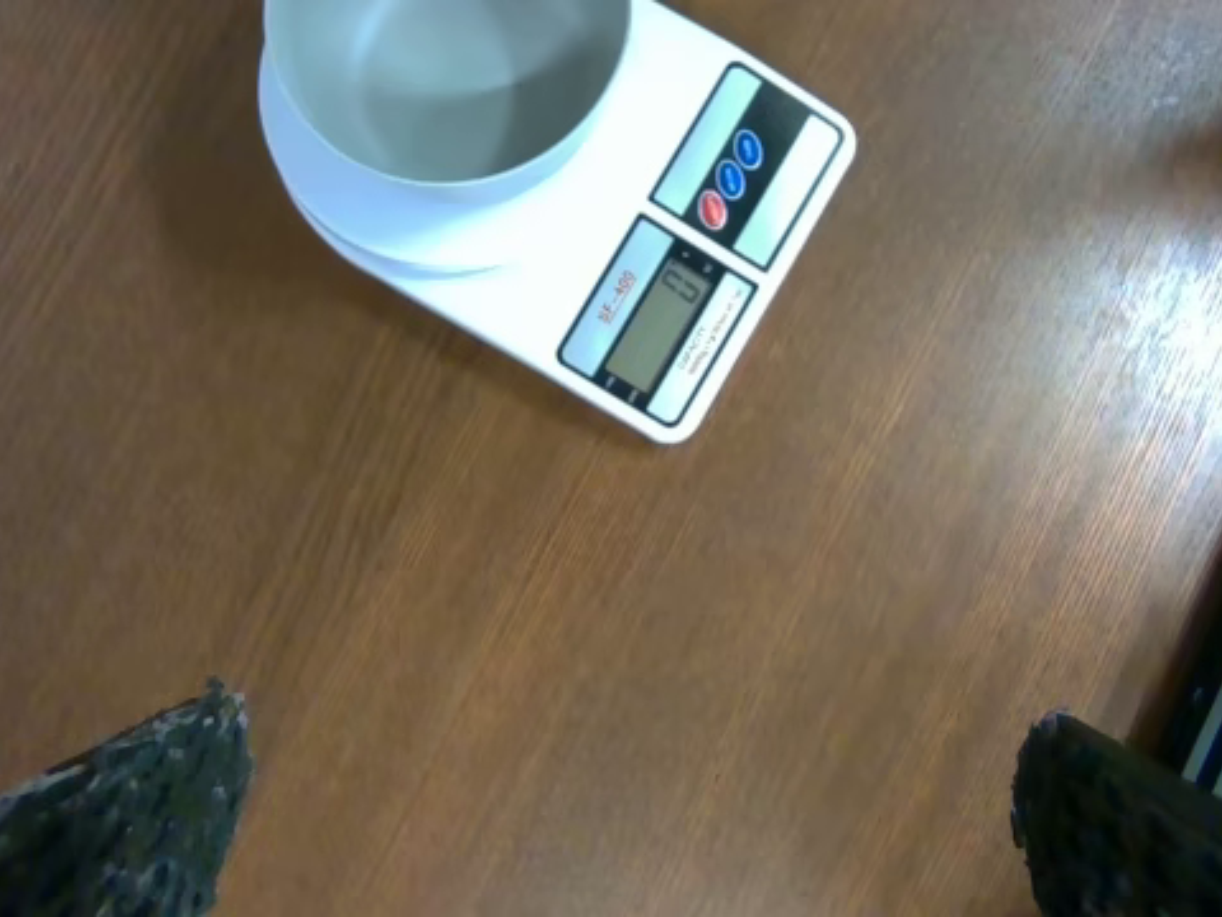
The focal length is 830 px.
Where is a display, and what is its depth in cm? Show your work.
Position in the image: (670, 306)
Opposite edges: (626, 379), (692, 271)
Span in the image = √((692 - 626)² + (379 - 271)²) = 127 px
Actual span ≈ 5.1 cm
Distance = focal length × actual span / span in the image = 830 × 5.1 / 127 = 33.3 cm
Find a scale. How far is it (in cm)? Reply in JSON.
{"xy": [607, 276], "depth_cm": 32.5}
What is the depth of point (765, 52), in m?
0.355
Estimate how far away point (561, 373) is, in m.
0.323
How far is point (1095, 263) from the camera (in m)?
0.348
